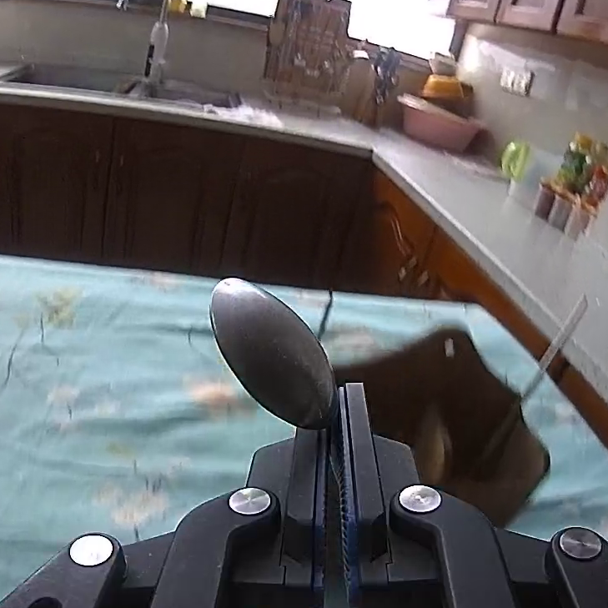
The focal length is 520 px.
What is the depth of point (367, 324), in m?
0.694
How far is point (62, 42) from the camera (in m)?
1.694
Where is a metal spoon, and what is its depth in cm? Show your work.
Position in the image: (272, 353)
Opposite edges: (239, 380), (308, 327)
Apparent span = sqrt((308 - 239)^2 + (380 - 327)^2) = 87 px
Physical span: about 1.8 cm
Depth = focal length * physical span / apparent span = 520 * 1.8 / 87 = 10.8 cm
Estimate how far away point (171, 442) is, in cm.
43.2
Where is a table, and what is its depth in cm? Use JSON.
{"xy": [7, 407], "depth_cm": 39.7}
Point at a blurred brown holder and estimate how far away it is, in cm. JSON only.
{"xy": [458, 407], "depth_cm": 36.1}
